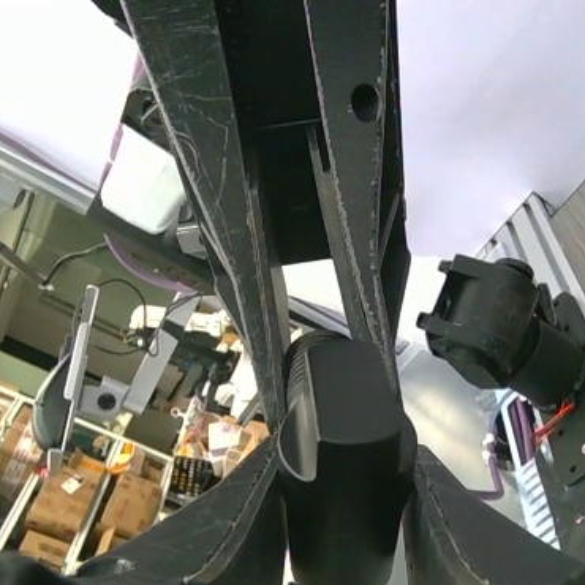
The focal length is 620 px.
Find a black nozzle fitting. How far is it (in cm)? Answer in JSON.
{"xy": [345, 441], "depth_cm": 9.9}
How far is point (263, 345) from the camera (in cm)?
15.5
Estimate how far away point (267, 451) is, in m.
0.129
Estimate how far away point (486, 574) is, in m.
0.068
